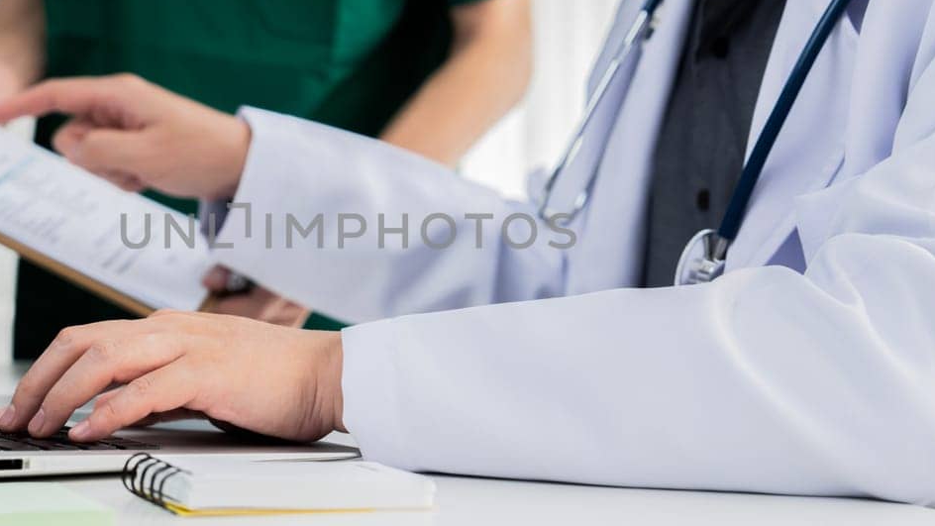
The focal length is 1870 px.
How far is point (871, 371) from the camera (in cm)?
76.7
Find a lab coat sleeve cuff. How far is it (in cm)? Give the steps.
Pixel: (269, 192)
Edge pixels: (242, 272), (294, 117)
Size in pixels = sqrt((294 - 242)**2 + (272 - 117)**2) = 163 px
True size ~ 10.7 cm
Distance from the camera = focal length * true size / size in pixels = 1870 * 10.7 / 163 = 122.8 cm
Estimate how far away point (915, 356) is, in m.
0.768
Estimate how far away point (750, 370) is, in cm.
77.4
